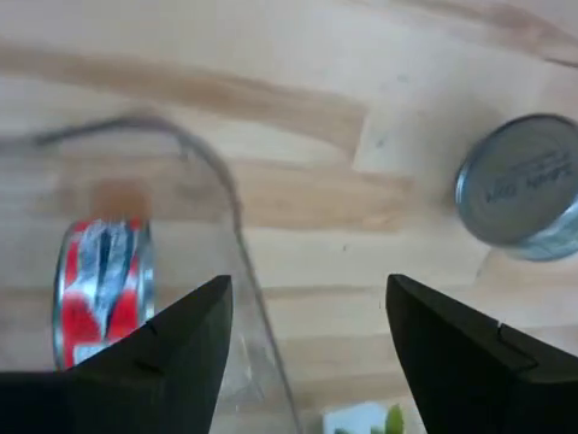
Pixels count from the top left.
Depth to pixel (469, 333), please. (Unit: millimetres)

72

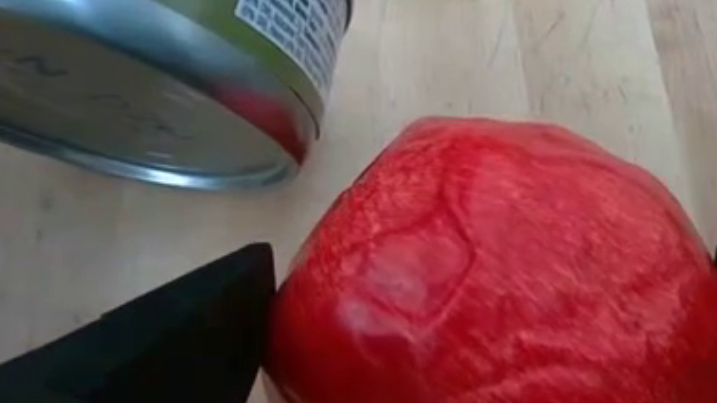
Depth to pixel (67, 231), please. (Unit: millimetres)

150

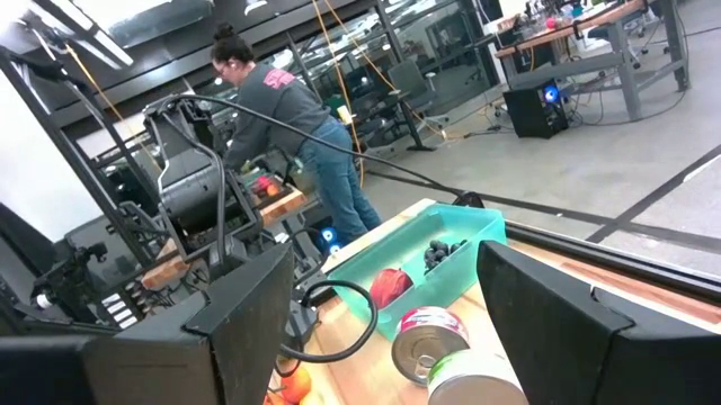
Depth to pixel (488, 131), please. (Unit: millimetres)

4223

